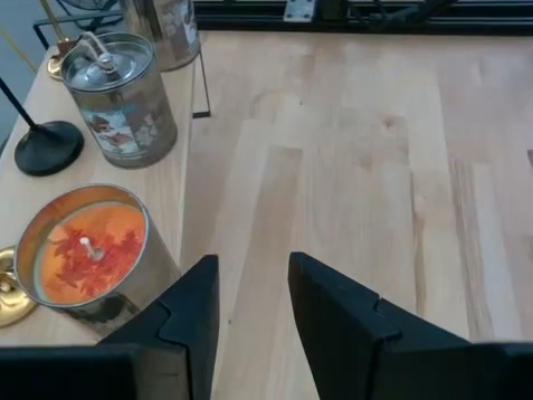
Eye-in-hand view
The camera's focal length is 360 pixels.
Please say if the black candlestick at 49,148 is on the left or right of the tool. left
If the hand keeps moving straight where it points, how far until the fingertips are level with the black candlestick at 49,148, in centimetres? 24.8 cm
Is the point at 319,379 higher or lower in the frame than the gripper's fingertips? lower
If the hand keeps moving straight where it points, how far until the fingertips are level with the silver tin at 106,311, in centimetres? 5.5 cm
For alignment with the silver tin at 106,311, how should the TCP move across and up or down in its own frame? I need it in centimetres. left by 6.6 cm, down by 5.8 cm
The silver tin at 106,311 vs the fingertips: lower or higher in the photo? lower
